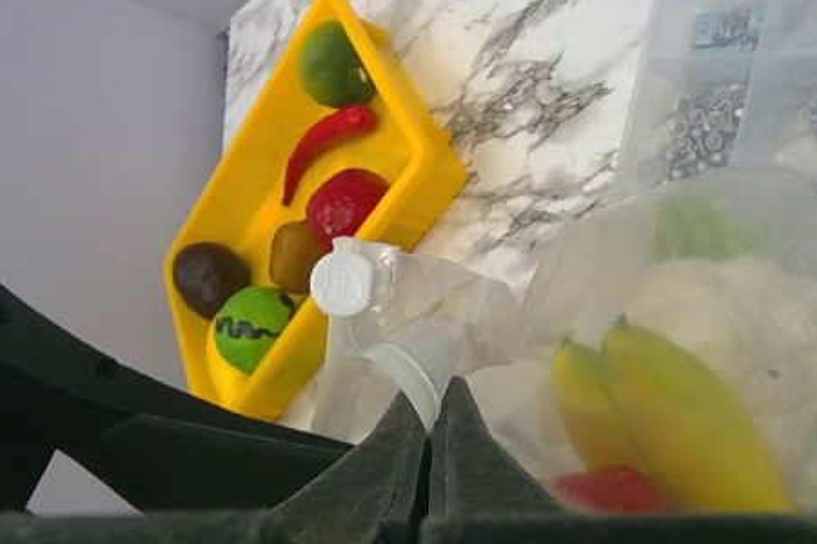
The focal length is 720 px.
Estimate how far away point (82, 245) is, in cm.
79.0
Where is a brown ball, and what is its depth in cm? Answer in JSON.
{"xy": [211, 271], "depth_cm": 72.3}
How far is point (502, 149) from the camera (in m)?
0.526
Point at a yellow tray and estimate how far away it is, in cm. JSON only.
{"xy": [238, 211], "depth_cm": 76.4}
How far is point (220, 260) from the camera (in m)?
0.732
